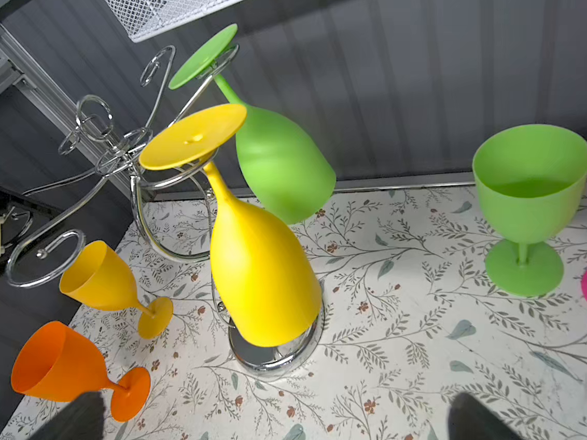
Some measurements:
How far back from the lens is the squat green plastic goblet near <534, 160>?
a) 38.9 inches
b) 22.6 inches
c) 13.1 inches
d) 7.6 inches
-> c
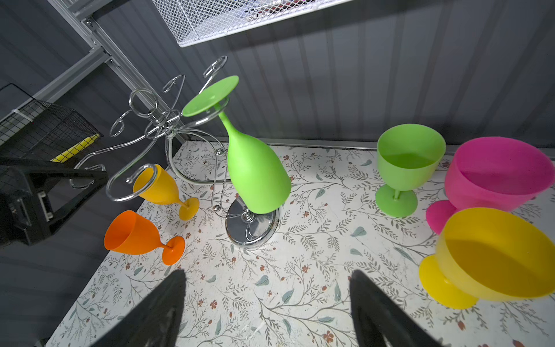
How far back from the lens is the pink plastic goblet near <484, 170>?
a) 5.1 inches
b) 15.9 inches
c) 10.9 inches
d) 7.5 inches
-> c
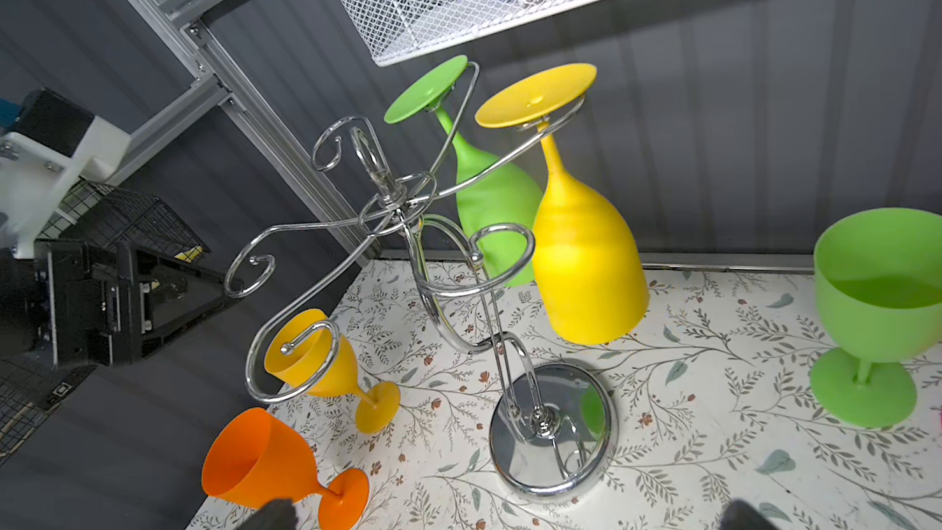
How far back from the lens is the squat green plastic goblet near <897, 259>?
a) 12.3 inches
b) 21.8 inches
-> a
